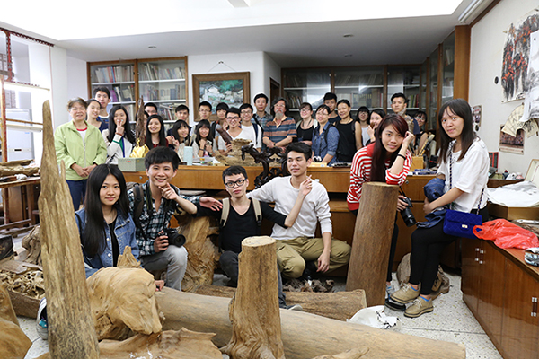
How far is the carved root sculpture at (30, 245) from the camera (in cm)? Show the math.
Edges: (38, 225), (39, 265)
Physical size ≈ 32.7 cm
Size in the image = sqrt((39 - 38)^2 + (265 - 225)^2) = 40 px
Focal length ≈ 370 px
Depth = focal length * physical size / size in the image = 370 * 32.7 / 40 = 302.5 cm
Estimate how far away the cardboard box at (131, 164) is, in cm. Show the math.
Edges: (117, 164), (144, 164)
Physical size ≈ 24.7 cm
Size in the image = 144 - 117 = 27 px
Depth = focal length * physical size / size in the image = 370 * 24.7 / 27 = 338.5 cm
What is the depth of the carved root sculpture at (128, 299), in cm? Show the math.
Edges: (111, 267), (124, 339)
Physical size ≈ 25.5 cm
Size in the image = sqrt((124 - 111)^2 + (339 - 267)^2) = 73 px
Depth = focal length * physical size / size in the image = 370 * 25.5 / 73 = 129.2 cm
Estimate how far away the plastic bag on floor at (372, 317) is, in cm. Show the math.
Edges: (355, 313), (398, 321)
Physical size ≈ 22.8 cm
Size in the image = sqrt((398 - 355)^2 + (321 - 313)^2) = 44 px
Depth = focal length * physical size / size in the image = 370 * 22.8 / 44 = 191.7 cm
